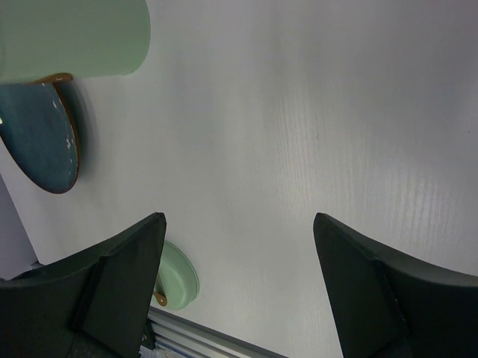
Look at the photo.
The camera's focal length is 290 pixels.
[INFO] end effector tip to the plate near (39, 136) distance: 0.45 metres
